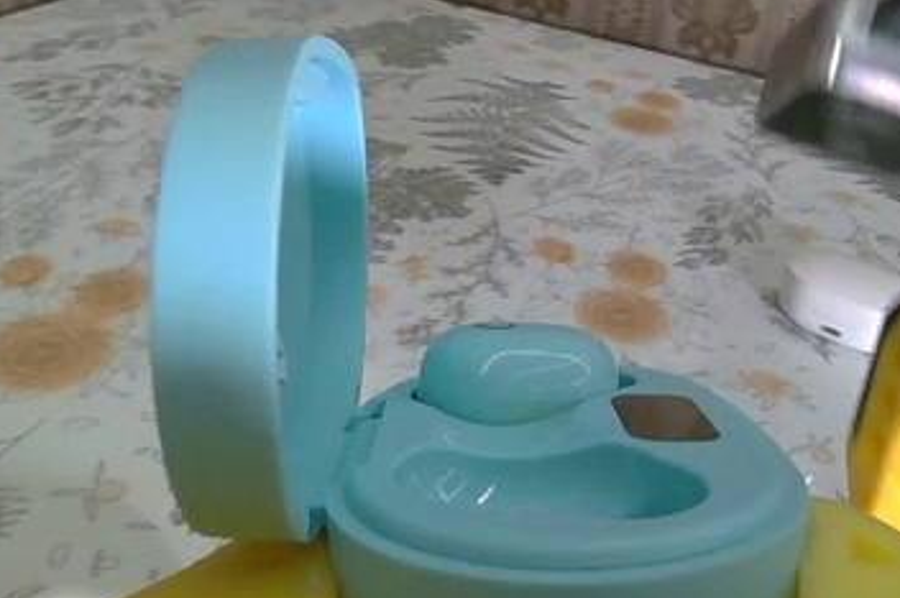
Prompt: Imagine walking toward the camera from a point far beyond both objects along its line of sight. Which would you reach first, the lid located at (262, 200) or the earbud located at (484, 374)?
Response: The earbud

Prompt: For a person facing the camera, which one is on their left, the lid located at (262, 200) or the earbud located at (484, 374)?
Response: The earbud

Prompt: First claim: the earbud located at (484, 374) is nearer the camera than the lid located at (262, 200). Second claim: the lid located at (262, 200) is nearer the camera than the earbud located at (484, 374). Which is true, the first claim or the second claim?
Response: The second claim

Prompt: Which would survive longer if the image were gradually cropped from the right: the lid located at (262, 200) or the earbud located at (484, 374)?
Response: The lid

